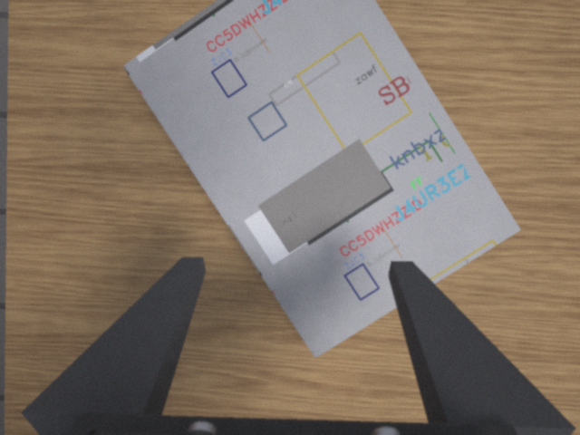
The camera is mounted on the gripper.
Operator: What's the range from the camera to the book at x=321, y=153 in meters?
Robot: 0.170 m
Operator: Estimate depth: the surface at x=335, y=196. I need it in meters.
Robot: 0.171 m
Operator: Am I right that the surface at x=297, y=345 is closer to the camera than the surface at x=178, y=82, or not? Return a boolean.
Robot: false
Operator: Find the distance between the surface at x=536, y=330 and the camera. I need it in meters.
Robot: 0.197 m
